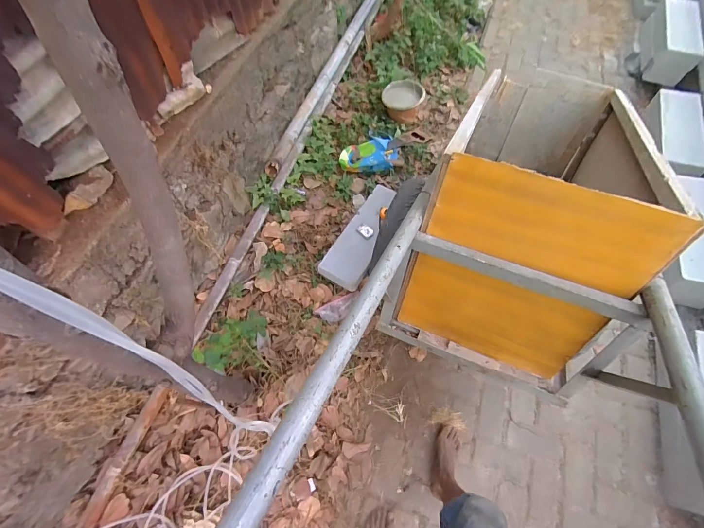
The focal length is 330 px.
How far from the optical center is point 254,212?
159.0 cm

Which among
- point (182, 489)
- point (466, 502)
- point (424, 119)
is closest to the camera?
point (466, 502)

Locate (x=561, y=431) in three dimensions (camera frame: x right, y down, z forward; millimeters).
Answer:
(787, 630, 1245)

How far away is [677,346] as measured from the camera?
57.1 cm

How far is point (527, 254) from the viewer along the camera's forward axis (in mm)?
751

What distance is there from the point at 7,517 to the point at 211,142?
128.8 cm

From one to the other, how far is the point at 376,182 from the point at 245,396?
3.878ft

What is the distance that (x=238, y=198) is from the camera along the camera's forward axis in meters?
1.514

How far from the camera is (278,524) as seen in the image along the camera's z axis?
114.2 cm

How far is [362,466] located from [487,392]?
55.9 cm

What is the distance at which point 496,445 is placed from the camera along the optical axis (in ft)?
4.043

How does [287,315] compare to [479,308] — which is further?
[287,315]

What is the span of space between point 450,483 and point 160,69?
1.590 metres

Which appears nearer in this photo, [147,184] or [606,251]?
[147,184]

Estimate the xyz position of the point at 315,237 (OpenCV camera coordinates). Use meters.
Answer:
(-0.180, -0.133, 1.631)

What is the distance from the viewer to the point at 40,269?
3.043 ft

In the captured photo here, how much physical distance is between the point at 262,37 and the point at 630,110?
4.600ft

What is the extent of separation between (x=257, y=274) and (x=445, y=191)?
99.6 centimetres

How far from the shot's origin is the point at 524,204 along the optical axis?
2.231 feet

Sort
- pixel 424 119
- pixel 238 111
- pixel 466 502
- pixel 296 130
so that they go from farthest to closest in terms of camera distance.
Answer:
pixel 424 119
pixel 296 130
pixel 238 111
pixel 466 502

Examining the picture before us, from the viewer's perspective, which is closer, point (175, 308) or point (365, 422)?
point (175, 308)

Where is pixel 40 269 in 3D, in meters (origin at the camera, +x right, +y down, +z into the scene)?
(-0.872, 0.014, 0.928)

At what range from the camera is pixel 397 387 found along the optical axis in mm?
1339
